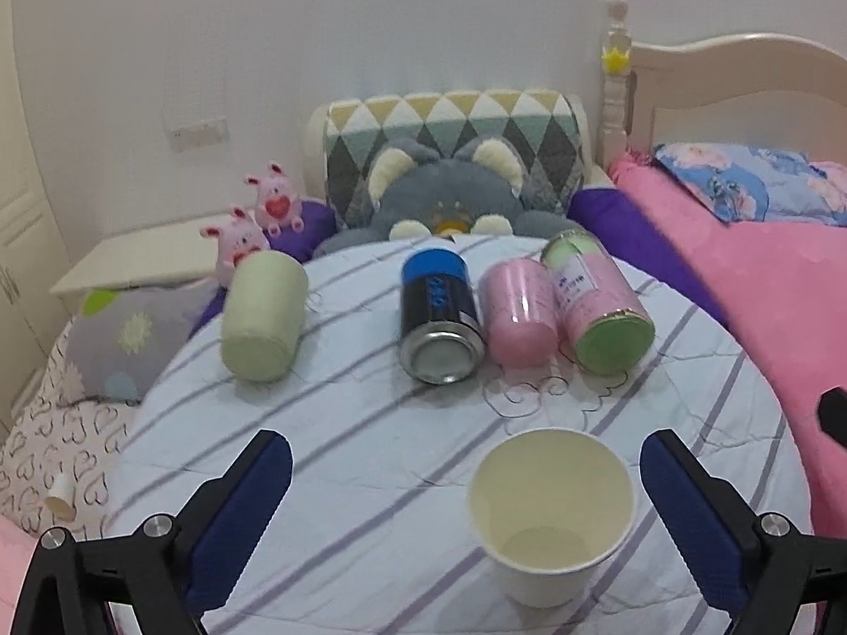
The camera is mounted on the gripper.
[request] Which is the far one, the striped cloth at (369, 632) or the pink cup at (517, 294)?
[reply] the pink cup
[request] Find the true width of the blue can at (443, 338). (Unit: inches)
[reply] 2.3 in
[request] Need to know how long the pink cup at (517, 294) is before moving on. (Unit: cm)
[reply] 8.7 cm
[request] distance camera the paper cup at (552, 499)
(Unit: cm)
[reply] 20.7 cm
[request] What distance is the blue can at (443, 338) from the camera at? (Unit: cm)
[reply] 30.6 cm
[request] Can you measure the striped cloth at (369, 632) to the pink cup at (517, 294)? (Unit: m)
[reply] 0.254 m
